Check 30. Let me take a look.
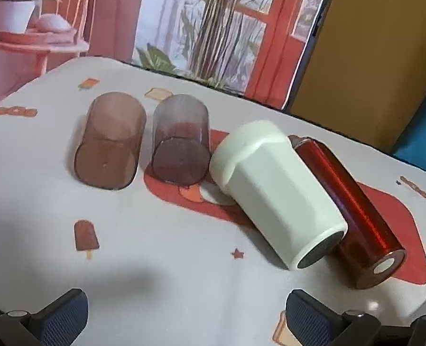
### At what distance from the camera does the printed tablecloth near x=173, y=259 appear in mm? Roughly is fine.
304 millimetres.

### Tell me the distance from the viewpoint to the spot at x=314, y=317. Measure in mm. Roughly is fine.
118 millimetres.

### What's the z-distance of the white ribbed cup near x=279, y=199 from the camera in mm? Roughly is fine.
313 millimetres.

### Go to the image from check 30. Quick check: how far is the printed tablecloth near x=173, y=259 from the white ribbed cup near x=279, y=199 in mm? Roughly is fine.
108 millimetres.

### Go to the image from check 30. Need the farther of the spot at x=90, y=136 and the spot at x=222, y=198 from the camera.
The spot at x=222, y=198.

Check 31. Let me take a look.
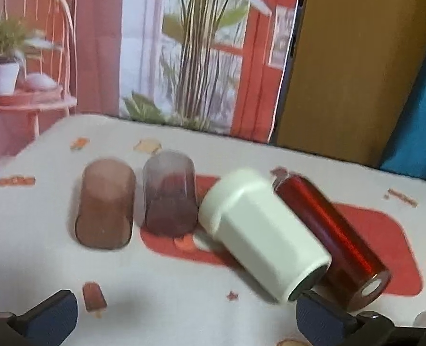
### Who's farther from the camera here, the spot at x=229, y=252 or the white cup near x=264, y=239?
The spot at x=229, y=252.

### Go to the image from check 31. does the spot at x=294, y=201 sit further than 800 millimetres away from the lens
Nope.

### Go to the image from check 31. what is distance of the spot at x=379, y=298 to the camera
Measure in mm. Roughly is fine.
374 millimetres.

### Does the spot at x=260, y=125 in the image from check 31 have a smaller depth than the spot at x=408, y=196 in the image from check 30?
Nope.

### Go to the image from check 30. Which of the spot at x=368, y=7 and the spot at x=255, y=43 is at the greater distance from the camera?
The spot at x=255, y=43.

